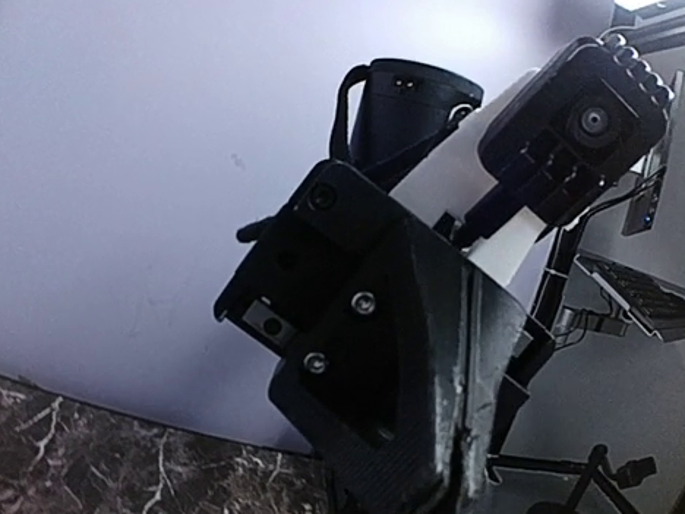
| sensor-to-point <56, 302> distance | 0.707 metres |
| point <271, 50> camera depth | 0.672 metres |
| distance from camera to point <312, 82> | 0.685 metres |
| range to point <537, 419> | 0.955 metres |
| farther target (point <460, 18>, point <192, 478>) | point <460, 18> |
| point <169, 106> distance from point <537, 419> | 0.903 metres |
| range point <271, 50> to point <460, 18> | 0.282 metres |
